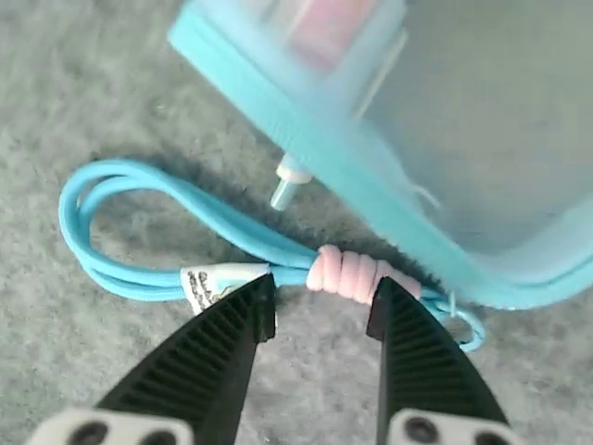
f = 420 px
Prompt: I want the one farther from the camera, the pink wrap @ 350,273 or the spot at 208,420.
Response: the pink wrap @ 350,273

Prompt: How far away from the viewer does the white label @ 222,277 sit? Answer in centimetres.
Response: about 14.6cm

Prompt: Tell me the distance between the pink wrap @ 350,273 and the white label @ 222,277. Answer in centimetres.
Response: about 4.5cm

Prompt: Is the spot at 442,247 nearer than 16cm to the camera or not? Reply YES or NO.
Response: YES

